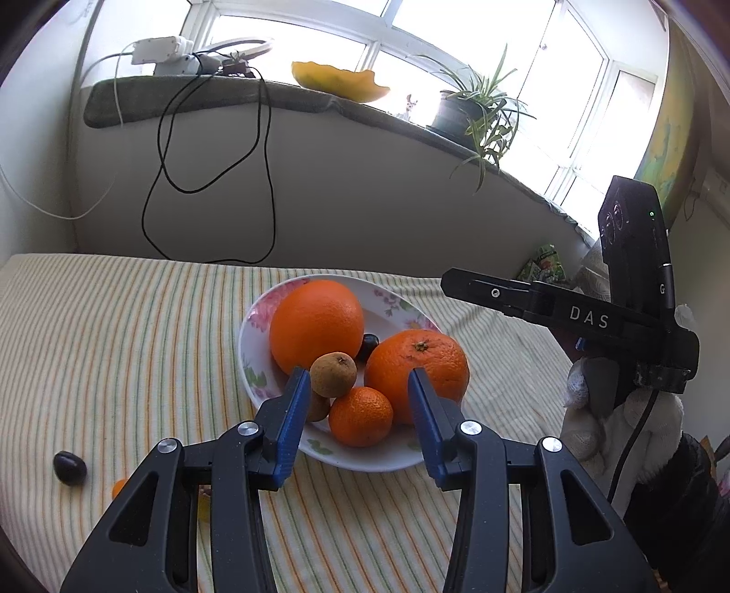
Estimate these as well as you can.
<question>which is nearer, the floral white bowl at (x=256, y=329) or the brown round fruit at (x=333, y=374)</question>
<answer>The brown round fruit.</answer>
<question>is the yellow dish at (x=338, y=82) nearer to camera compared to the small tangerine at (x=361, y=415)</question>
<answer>No.</answer>
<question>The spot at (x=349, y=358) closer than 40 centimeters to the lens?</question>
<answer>Yes.</answer>
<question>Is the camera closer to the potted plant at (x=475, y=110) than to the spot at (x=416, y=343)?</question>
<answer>No.</answer>
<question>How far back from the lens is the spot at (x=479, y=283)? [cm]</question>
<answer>Approximately 15.0 centimeters.</answer>
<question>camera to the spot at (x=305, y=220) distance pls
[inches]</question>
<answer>Approximately 19.4 inches.</answer>
